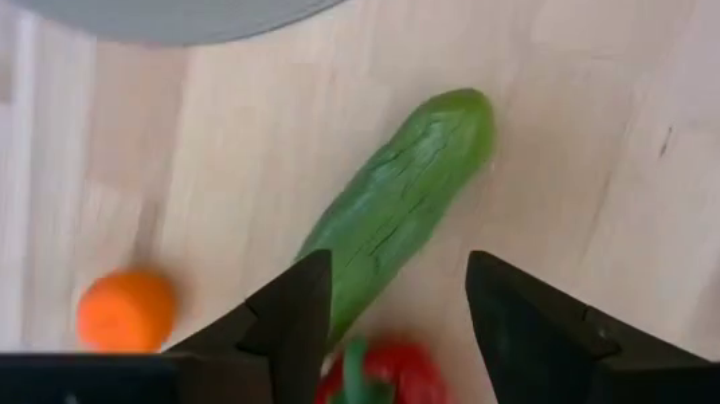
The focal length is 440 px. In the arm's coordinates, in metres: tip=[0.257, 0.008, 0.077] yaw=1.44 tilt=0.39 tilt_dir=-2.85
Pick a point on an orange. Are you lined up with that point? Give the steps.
Orange: at (126, 308)
Going straight down, the gripper lands at: (409, 255)
Gap right in the image ≈ -0.123 m
Gap up in the image ≈ -0.027 m
Image right, in the arm's axes = (cos(yaw), sin(yaw)) = (cos(1.44), sin(1.44)) = (0.130, 0.991)
Image up, in the arm's axes = (-sin(yaw), cos(yaw)) = (-0.991, 0.130)
Move = gap right * image right + gap up * image up = -0.123 * (0.130, 0.991) + (-0.027) * (-0.991, 0.130) = (0.011, -0.125) m
Goal = tip + move = (0.257, 0.008) + (0.011, -0.125) = (0.268, -0.117) m
Length of the move = sqrt(0.011^2 + (-0.125)^2) = 0.125 m
Lined up (within 0.02 m)? 0.125 >= 0.02, so no
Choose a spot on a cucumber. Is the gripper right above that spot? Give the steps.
Cucumber: at (403, 204)
Going straight down, the gripper lands at: (409, 255)
Gap right in the image ≈ -0.002 m
Gap up in the image ≈ 0.018 m
Image right, in the arm's axes = (cos(yaw), sin(yaw)) = (cos(1.44), sin(1.44)) = (0.130, 0.991)
Image up, in the arm's axes = (-sin(yaw), cos(yaw)) = (-0.991, 0.130)
Move = gap right * image right + gap up * image up = -0.002 * (0.130, 0.991) + 0.018 * (-0.991, 0.130) = (-0.018, 0.000) m
Goal = tip + move = (0.257, 0.008) + (-0.018, 0.000) = (0.239, 0.008) m
Length of the move = sqrt((-0.018)^2 + 0.000^2) = 0.018 m
Lined up (within 0.02 m)? 0.018 < 0.02, so yes
